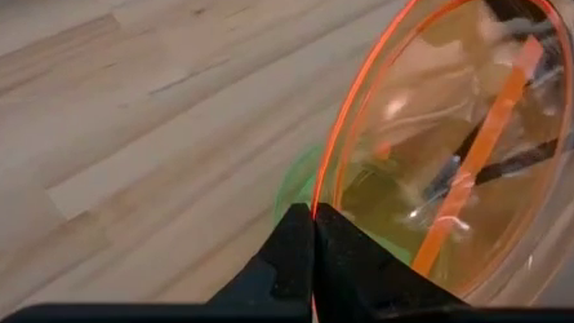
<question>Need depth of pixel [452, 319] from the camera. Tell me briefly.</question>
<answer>The range from the camera to pixel [452, 319] is 39 mm.</answer>
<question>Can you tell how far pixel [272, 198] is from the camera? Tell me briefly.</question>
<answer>The camera sees pixel [272, 198] at a depth of 308 mm.</answer>
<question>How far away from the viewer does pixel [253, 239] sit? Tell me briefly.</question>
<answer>Pixel [253, 239] appears at a camera distance of 291 mm.</answer>
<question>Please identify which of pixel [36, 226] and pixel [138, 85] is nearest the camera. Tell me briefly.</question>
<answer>Of pixel [36, 226] and pixel [138, 85], nearest the camera position is pixel [36, 226].</answer>
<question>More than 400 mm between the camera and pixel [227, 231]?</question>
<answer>No</answer>
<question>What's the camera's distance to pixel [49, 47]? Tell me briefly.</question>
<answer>Relative to the camera, pixel [49, 47] sits at a depth of 276 mm.</answer>
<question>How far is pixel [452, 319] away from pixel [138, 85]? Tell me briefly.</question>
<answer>The distance separating pixel [452, 319] and pixel [138, 85] is roughly 290 mm.</answer>
